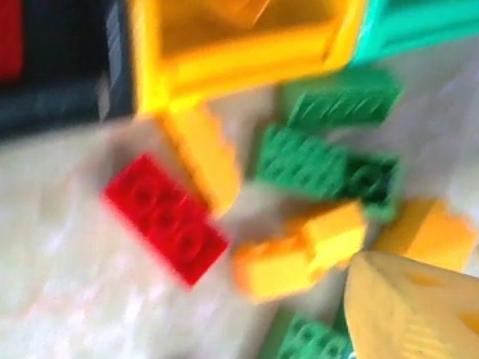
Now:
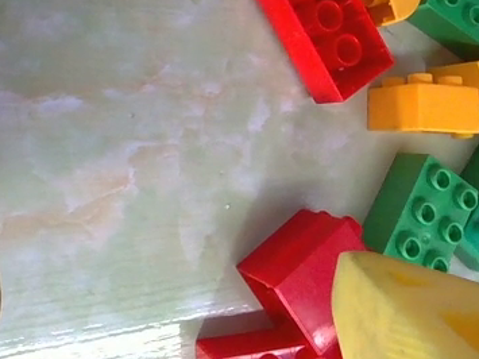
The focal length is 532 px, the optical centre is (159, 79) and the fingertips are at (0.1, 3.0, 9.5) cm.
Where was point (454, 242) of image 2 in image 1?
out of view
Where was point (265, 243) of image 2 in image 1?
out of view
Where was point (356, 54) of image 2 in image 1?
[196, 244]
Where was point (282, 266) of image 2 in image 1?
out of view
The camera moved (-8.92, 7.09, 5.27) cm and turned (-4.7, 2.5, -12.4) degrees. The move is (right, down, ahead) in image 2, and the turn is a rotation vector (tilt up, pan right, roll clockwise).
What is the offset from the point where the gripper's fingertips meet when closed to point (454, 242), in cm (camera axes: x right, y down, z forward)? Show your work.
Same point in image 1: out of view, so can't triangulate
Estimated depth ≈ 22.0 cm
Right of the camera = (x - centre x) × depth / focal length = (454 - 159) × 22.0 / 532 = 12.2 cm
Down from the camera = (y - centre y) × depth / focal length = (242 - 79) × 22.0 / 532 = 6.7 cm
Offset = (right, down, depth) - fingertips = (12.2, 6.7, 22.0) - (0.1, 3.0, 9.5) = (12.1, 3.7, 12.5) cm
Between the fingers? no
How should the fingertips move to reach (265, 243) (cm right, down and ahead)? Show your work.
Same point in image 1: out of view, so can't triangulate
Estimated depth ≈ 21.7 cm
Right of the camera = (x - centre x) × depth / focal length = (265 - 159) × 21.7 / 532 = 4.3 cm
Down from the camera = (y - centre y) × depth / focal length = (243 - 79) × 21.7 / 532 = 6.7 cm
Offset = (right, down, depth) - fingertips = (4.3, 6.7, 21.7) - (0.1, 3.0, 9.5) = (4.2, 3.7, 12.2) cm
Between the fingers? no
